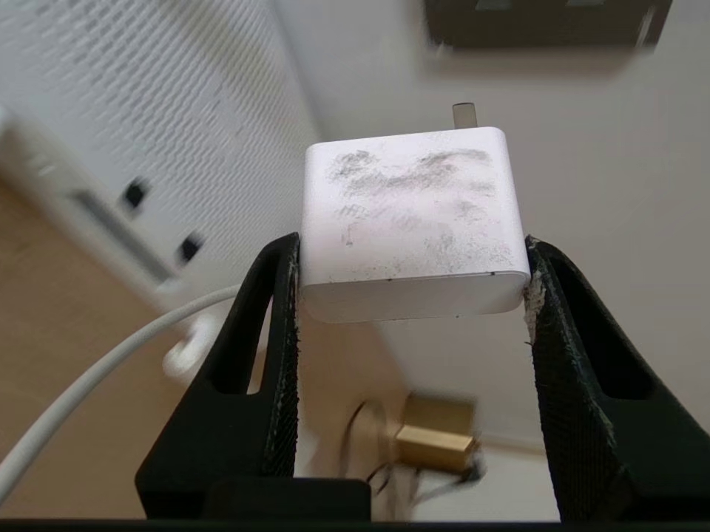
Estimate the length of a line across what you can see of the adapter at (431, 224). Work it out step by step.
True span ≈ 5.6 cm
Edges: (301, 236), (520, 217)
Span in pixels = √((520 - 301)² + (236 - 217)²) = 220 px
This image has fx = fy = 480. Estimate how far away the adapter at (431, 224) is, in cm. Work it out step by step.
Distance from the camera = focal length · true span / span in pixels = 480 · 5.6 / 220 = 12.2 cm
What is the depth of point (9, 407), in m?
0.160
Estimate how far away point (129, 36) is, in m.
0.165
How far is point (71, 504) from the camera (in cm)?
18.5
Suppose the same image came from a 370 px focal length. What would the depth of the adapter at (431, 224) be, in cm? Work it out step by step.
Distance from the camera = focal length · true span / span in pixels = 370 · 5.6 / 220 = 9.4 cm
